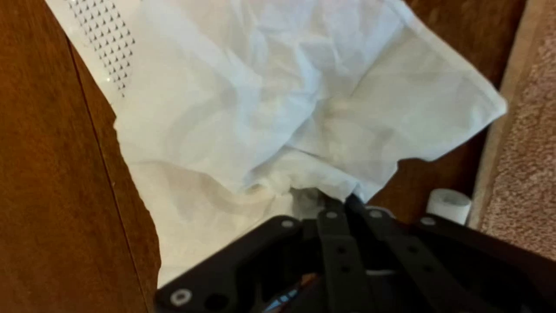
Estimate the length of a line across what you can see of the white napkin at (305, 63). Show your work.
Physical size ≈ 14.3 cm
Endpoints: (118, 137), (417, 19)
Size in pixels = √((417 - 118)² + (137 - 19)²) = 321 px
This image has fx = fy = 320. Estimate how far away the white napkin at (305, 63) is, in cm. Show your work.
Distance = focal length × physical size / size in pixels = 320 × 14.3 / 321 = 14.3 cm
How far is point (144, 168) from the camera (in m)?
0.163
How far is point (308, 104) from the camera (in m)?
0.140
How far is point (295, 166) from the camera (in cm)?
14.6
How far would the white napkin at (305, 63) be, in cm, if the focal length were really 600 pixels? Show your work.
Distance = focal length × physical size / size in pixels = 600 × 14.3 / 321 = 26.7 cm
